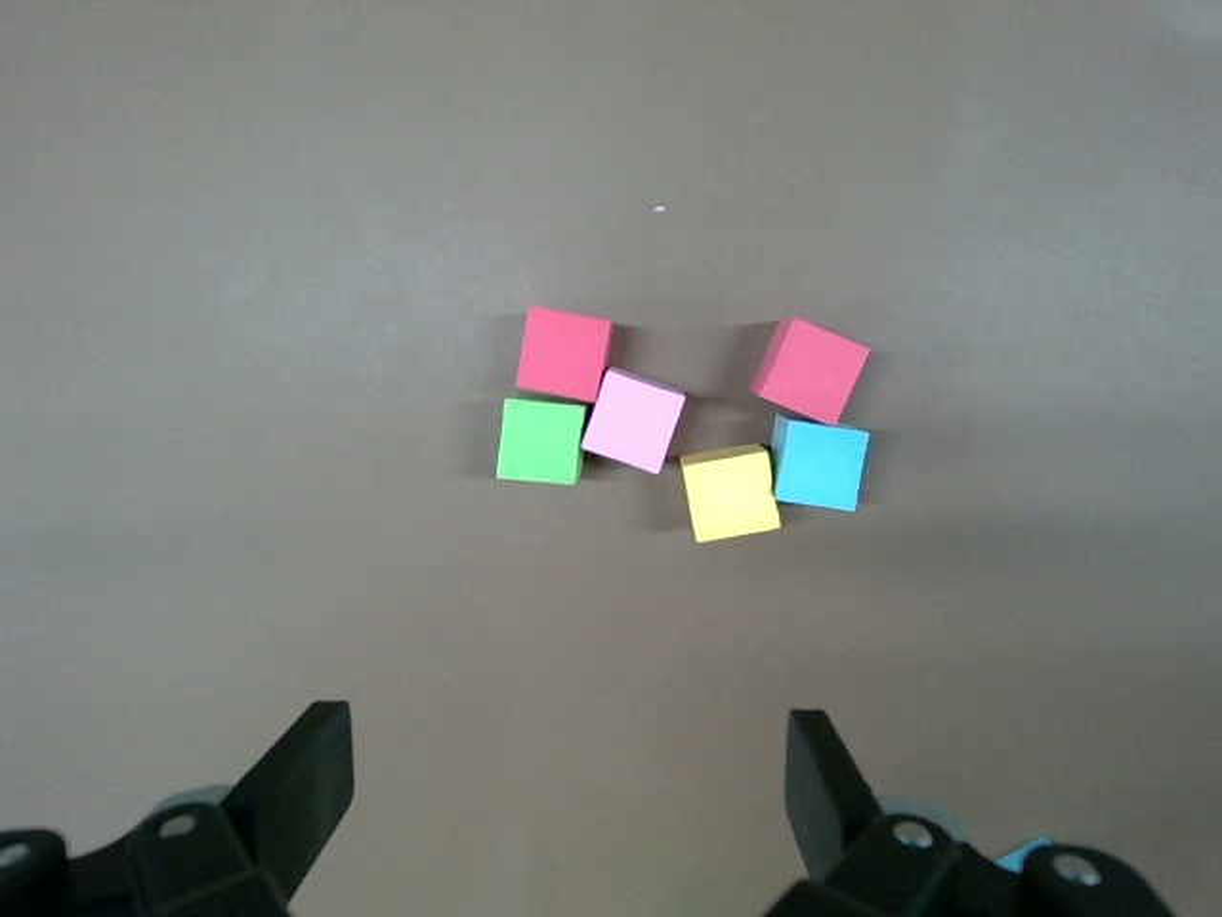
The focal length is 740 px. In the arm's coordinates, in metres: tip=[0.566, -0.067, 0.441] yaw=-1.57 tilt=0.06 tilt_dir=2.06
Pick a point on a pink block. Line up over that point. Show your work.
Pink block: pixel (808, 373)
Spot straight below the gripper: (635, 478)
Error right in the picture ≈ 0.126 m
Error up in the picture ≈ 0.084 m
Picture right, in the arm's axes = (cos(yaw), sin(yaw)) = (cos(-1.57), sin(-1.57)) = (0.001, -1.000)
Picture up, in the arm's axes = (-sin(yaw), cos(yaw)) = (1.000, 0.001)
Move = error right × picture right + error up × picture up = 0.126 × (0.001, -1.000) + 0.084 × (1.000, 0.001) = (0.084, -0.126) m
Target = tip + move = (0.566, -0.067) + (0.084, -0.126) = (0.650, -0.193) m
Distance to move = √(0.084² + (-0.126)²) = 0.151 m
Lined up before moving (within 0.02 m)? 0.151 ≥ 0.02, so no
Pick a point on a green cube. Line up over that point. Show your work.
Green cube: pixel (541, 430)
Spot straight below the gripper: (635, 478)
Error right in the picture ≈ -0.067 m
Error up in the picture ≈ 0.044 m
Picture right, in the arm's axes = (cos(yaw), sin(yaw)) = (cos(-1.57), sin(-1.57)) = (0.001, -1.000)
Picture up, in the arm's axes = (-sin(yaw), cos(yaw)) = (1.000, 0.001)
Move = error right × picture right + error up × picture up = -0.067 × (0.001, -1.000) + 0.044 × (1.000, 0.001) = (0.044, 0.067) m
Target = tip + move = (0.566, -0.067) + (0.044, 0.067) = (0.610, 0.000) m
Distance to move = √(0.044² + 0.067²) = 0.080 m
Lined up before moving (within 0.02 m)? 0.080 ≥ 0.02, so no
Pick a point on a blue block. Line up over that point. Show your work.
Blue block: pixel (821, 459)
Spot straight below the gripper: (635, 478)
Error right in the picture ≈ 0.137 m
Error up in the picture ≈ 0.022 m
Picture right, in the arm's axes = (cos(yaw), sin(yaw)) = (cos(-1.57), sin(-1.57)) = (0.001, -1.000)
Picture up, in the arm's axes = (-sin(yaw), cos(yaw)) = (1.000, 0.001)
Move = error right × picture right + error up × picture up = 0.137 × (0.001, -1.000) + 0.022 × (1.000, 0.001) = (0.022, -0.137) m
Target = tip + move = (0.566, -0.067) + (0.022, -0.137) = (0.588, -0.204) m
Distance to move = √(0.022² + (-0.137)²) = 0.139 m
Lined up before moving (within 0.02 m)? 0.139 ≥ 0.02, so no
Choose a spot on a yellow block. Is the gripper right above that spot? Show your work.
Yellow block: pixel (728, 482)
Spot straight below the gripper: (635, 478)
Error right in the picture ≈ 0.070 m
Error up in the picture ≈ 0.005 m
Picture right, in the arm's axes = (cos(yaw), sin(yaw)) = (cos(-1.57), sin(-1.57)) = (0.001, -1.000)
Picture up, in the arm's axes = (-sin(yaw), cos(yaw)) = (1.000, 0.001)
Move = error right × picture right + error up × picture up = 0.070 × (0.001, -1.000) + 0.005 × (1.000, 0.001) = (0.005, -0.070) m
Target = tip + move = (0.566, -0.067) + (0.005, -0.070) = (0.571, -0.137) m
Distance to move = √(0.005² + (-0.070)²) = 0.070 m
Lined up (within 0.02 m)? 0.070 ≥ 0.02, so no
